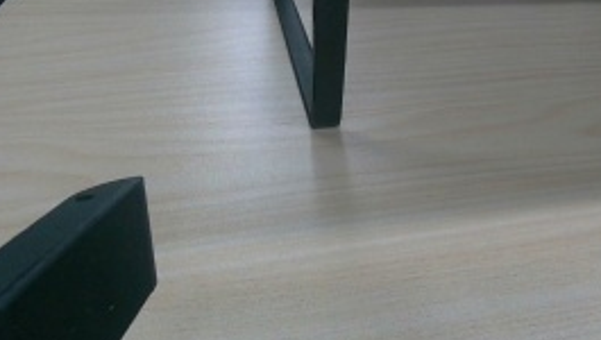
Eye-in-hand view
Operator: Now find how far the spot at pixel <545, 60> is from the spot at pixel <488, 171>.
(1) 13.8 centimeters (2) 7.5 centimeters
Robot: (1)
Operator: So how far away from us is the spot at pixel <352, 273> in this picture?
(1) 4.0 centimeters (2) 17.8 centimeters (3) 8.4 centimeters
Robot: (2)
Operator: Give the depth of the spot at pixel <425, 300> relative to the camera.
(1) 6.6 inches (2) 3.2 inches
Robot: (1)
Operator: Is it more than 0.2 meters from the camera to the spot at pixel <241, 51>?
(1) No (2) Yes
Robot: (2)
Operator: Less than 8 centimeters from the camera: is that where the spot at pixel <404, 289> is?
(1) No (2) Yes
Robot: (1)
